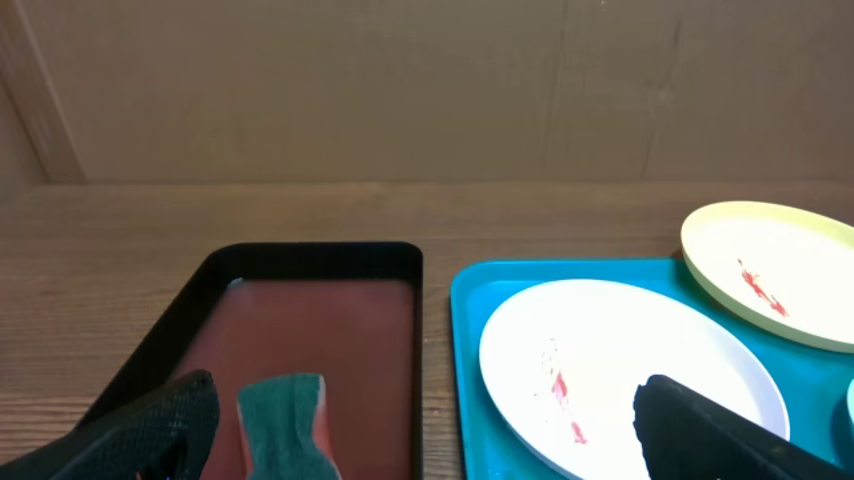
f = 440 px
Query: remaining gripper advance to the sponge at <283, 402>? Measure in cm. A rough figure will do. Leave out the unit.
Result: 11
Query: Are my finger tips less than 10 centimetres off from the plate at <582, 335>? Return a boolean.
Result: False
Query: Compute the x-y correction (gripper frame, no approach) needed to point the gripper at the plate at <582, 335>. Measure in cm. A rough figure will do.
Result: 12 right; 14 down
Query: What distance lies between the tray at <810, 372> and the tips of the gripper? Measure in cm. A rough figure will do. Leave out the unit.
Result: 34
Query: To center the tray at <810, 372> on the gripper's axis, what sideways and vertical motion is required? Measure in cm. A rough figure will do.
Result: 27 right; 14 down
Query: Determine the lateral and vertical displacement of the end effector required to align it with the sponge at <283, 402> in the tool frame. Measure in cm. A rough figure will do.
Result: 8 left; 12 down
